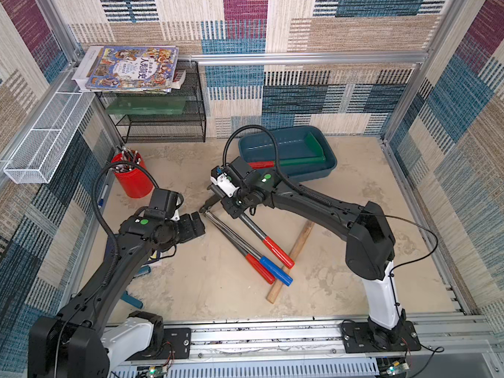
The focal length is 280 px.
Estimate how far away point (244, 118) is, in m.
1.195
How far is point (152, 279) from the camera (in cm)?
86.3
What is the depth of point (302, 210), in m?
0.584
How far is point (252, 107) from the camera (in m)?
1.160
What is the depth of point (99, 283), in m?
0.462
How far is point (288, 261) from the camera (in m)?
0.796
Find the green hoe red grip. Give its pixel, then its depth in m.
(316, 156), 1.145 m
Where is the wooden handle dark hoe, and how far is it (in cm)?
(302, 239), 92.2 cm
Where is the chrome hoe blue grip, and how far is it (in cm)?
(279, 273), 81.8 cm
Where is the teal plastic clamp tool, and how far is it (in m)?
(143, 269), 0.869 m
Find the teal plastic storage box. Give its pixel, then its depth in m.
(261, 145), 1.212 m
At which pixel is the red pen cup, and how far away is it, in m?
(128, 176), 0.938 m
